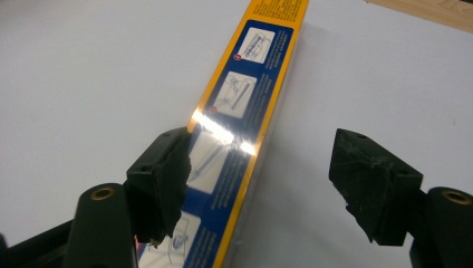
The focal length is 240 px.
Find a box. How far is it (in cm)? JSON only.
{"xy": [229, 124], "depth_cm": 16.3}
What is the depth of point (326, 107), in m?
0.232
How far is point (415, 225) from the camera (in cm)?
6.6
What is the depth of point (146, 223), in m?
0.074
